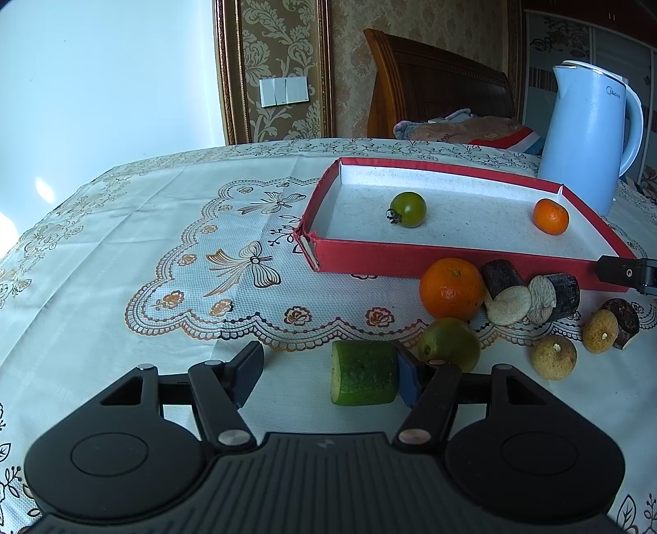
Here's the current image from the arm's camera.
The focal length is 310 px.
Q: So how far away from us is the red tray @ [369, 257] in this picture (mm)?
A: About 210 mm from the camera.
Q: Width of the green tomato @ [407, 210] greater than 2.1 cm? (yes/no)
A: Yes
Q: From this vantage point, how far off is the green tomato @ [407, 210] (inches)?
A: 10.5 in from the camera.
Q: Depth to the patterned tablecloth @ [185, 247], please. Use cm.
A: It's roughly 27.1 cm from the lens.
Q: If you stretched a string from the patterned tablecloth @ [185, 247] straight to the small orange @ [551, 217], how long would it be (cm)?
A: Roughly 37.5 cm in a straight line.
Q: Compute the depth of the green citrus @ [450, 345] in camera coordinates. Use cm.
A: Looks like 14.3 cm.
